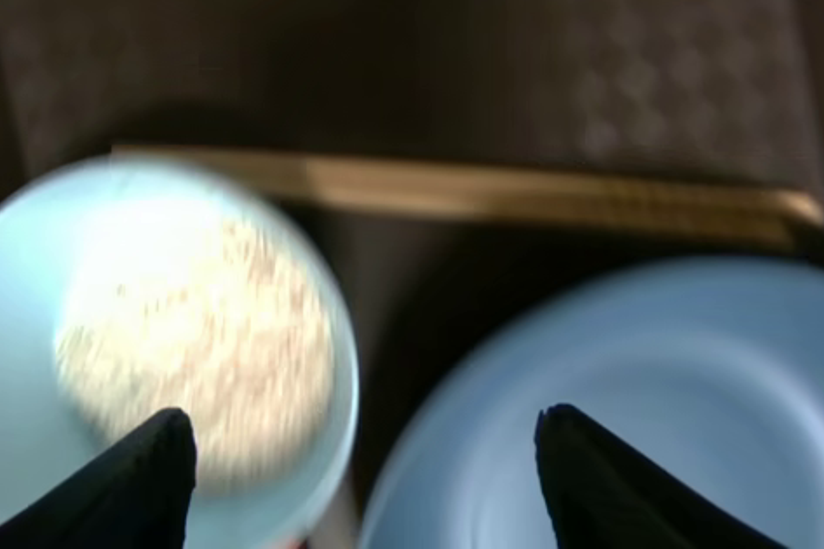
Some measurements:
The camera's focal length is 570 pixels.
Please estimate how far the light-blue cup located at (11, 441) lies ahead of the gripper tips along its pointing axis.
6 cm
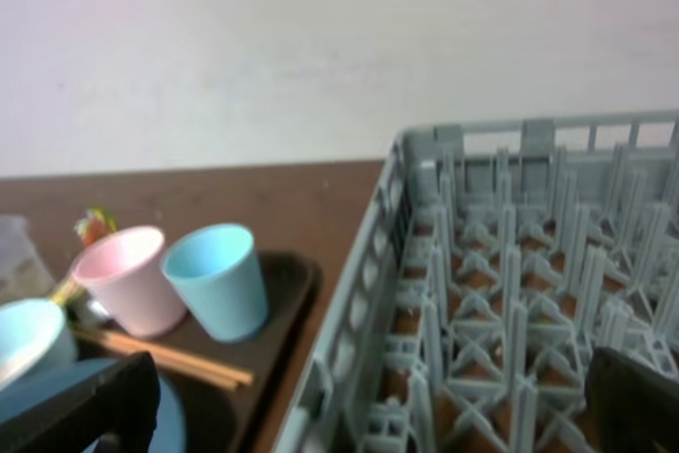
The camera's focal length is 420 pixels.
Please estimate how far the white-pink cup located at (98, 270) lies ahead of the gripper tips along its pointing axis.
26 cm
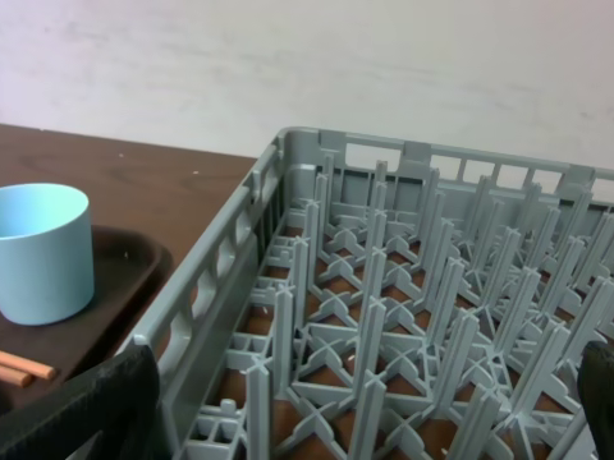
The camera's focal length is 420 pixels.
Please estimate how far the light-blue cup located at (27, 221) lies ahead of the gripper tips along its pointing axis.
20 cm
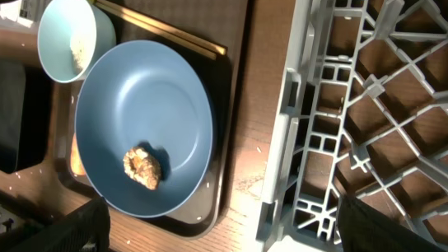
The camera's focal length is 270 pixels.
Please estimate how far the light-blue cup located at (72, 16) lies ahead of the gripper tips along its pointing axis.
34 cm
